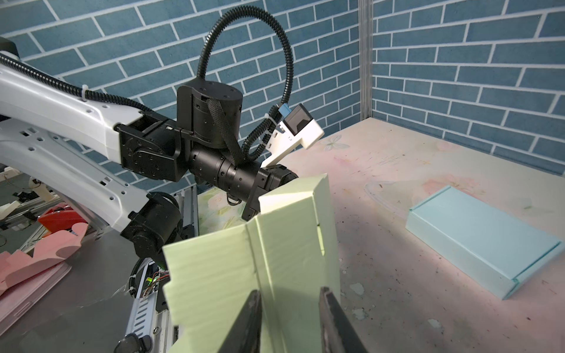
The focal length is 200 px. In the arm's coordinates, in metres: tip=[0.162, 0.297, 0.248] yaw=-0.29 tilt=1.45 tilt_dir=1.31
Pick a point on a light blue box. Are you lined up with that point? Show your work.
Light blue box: pixel (493, 246)
Spot straight below the gripper: (285, 298)
Error right in the image ≈ 0.259 m
Error up in the image ≈ 0.135 m
Image right, in the arm's axes = (cos(yaw), sin(yaw)) = (cos(-0.29), sin(-0.29)) = (0.958, -0.286)
Image up, in the arm's axes = (-sin(yaw), cos(yaw)) = (0.286, 0.958)
Move = error right · image right + error up · image up = 0.259 · (0.958, -0.286) + 0.135 · (0.286, 0.958) = (0.287, 0.055) m
New position = tip + move = (0.162, 0.297) + (0.287, 0.055) = (0.449, 0.352) m
Distance to move = √(0.287² + 0.055²) = 0.292 m
Lined up (within 0.02 m)? 0.292 ≥ 0.02, so no
